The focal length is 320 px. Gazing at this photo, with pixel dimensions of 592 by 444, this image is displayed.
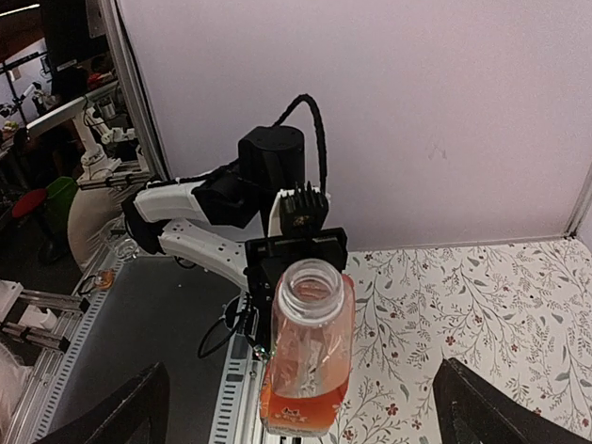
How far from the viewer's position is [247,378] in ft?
1.592

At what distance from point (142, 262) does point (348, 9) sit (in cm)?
70.8

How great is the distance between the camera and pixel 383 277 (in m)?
0.622

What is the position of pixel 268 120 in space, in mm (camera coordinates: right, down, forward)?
(-51, -187, 573)

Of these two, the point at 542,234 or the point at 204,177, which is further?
the point at 542,234

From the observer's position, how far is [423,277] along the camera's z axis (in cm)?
61.0

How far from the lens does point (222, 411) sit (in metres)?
0.441

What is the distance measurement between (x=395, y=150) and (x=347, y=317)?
50.3 centimetres

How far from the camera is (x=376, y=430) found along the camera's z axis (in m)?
0.394

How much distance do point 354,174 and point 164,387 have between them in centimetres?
58.3

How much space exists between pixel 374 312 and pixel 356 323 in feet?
0.132

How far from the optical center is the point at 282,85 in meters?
0.528

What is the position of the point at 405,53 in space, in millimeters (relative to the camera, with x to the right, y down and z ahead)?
(186, -288, 474)

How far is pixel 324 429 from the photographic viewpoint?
159mm

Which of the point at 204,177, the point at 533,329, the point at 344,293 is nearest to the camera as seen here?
the point at 344,293

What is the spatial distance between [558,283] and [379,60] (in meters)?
0.593

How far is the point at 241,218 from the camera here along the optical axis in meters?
0.385

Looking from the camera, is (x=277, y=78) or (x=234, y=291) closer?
(x=277, y=78)

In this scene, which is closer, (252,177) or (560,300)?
(252,177)

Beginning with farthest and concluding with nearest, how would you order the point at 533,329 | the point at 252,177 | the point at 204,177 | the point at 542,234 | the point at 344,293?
1. the point at 542,234
2. the point at 533,329
3. the point at 204,177
4. the point at 252,177
5. the point at 344,293

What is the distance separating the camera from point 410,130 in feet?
1.848

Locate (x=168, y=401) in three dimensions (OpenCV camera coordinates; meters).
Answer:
(-0.044, 0.062, 0.092)

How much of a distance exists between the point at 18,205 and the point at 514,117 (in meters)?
2.772
